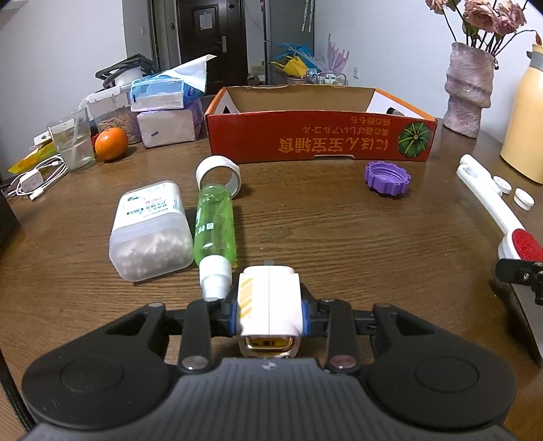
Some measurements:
depth of the green bottle at x=214, y=228
0.191 meters
The swab box at x=149, y=231 to the white charger at x=269, y=300, how far?
0.114 meters
More than 0.1 meters between the camera and the swab box at x=149, y=231?
yes
Can you tell how far the white charger at x=269, y=300 is from the camera?
0.114 meters
Depth-wise, pixel x=219, y=143 or pixel x=200, y=336: which comes first?
pixel x=200, y=336
